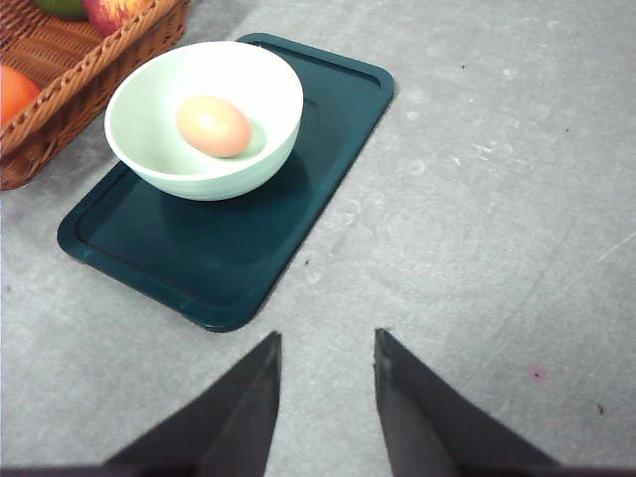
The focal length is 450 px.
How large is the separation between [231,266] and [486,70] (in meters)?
0.286

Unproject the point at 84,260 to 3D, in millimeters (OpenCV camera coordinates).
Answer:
(-166, 16, 311)

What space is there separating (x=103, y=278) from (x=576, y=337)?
310mm

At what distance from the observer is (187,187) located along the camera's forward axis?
0.282 m

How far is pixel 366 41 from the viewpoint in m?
0.431

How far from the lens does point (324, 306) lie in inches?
11.58

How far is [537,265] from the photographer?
0.303m

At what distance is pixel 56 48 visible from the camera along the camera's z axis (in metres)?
0.433

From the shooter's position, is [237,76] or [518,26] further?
[518,26]

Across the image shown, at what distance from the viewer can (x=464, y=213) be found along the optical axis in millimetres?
327

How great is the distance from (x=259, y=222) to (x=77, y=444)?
174mm

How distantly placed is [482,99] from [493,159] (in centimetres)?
6.6

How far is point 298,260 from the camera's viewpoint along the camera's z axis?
12.29 inches

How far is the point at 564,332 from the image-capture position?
0.279 metres

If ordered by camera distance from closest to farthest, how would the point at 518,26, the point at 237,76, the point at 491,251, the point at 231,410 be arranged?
the point at 231,410, the point at 491,251, the point at 237,76, the point at 518,26

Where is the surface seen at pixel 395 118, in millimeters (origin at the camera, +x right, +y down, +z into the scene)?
(58, -100, 378)

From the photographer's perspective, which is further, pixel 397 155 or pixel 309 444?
pixel 397 155

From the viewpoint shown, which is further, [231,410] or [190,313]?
[190,313]

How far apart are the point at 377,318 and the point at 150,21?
298 mm

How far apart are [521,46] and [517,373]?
306mm

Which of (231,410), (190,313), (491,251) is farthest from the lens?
(491,251)

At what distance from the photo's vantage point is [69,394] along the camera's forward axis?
0.890ft

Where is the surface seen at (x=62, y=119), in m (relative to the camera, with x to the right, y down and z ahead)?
(-0.206, -0.092, 0.352)
